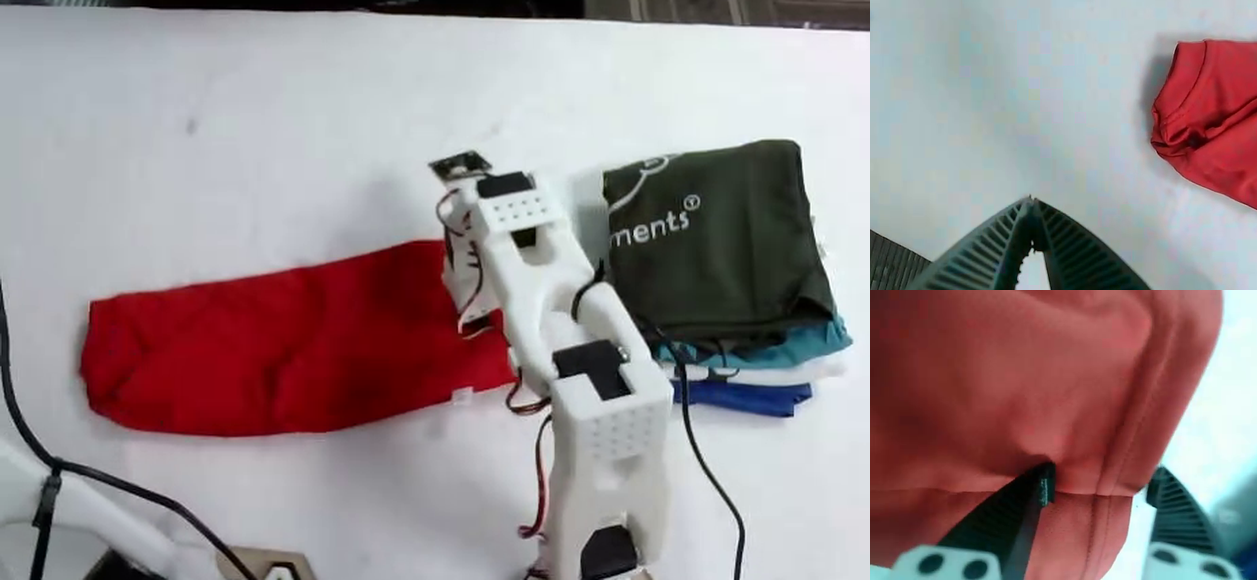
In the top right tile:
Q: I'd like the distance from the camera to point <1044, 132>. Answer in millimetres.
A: Roughly 296 mm.
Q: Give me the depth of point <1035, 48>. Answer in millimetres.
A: About 297 mm from the camera.
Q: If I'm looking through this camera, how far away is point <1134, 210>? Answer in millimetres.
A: That's 277 mm.
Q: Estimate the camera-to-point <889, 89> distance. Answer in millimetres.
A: Close to 339 mm.
